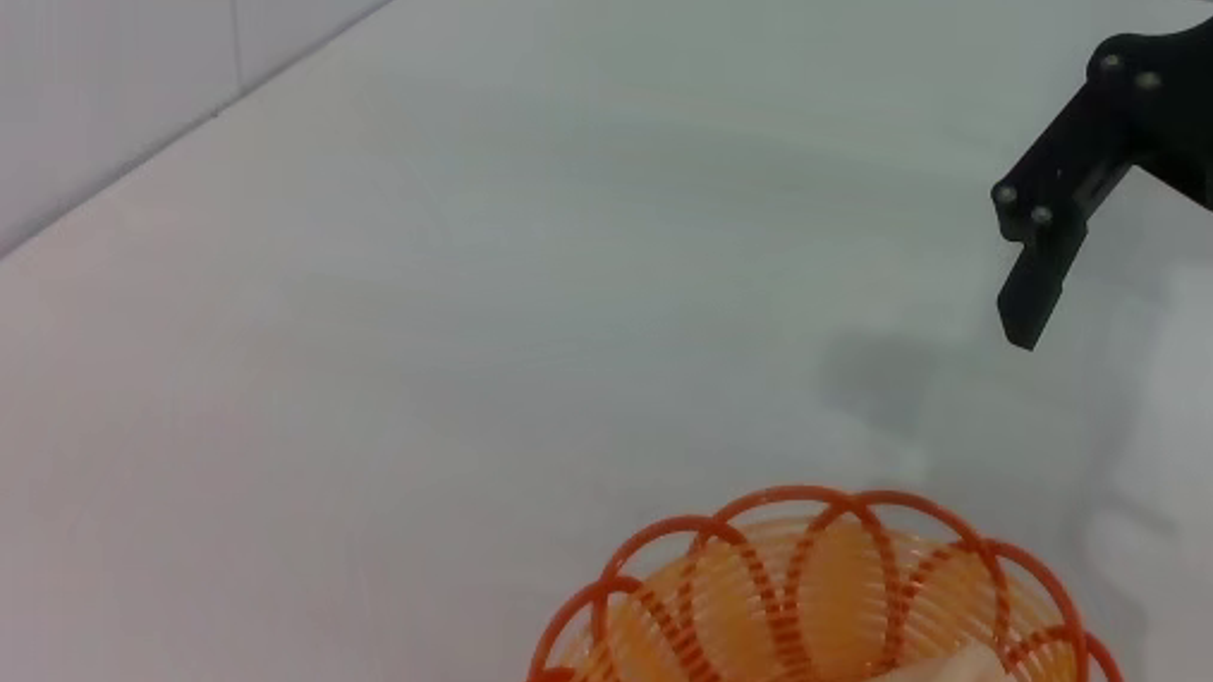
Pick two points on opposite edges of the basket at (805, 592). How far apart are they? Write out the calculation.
Real size ≈ 13.2 cm
Edge pixels: (546, 629), (1085, 629)
Apparent size = 1085 − 546 = 539 px
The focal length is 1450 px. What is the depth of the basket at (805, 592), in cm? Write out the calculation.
Distance = focal length × real size ÷ apparent size = 1450 × 13.2 ÷ 539 = 35.5 cm
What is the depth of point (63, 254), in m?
0.52
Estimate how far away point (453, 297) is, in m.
0.52
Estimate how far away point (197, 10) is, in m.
0.59
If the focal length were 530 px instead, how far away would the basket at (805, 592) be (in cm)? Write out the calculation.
Distance = focal length × real size ÷ apparent size = 530 × 13.2 ÷ 539 = 13.0 cm
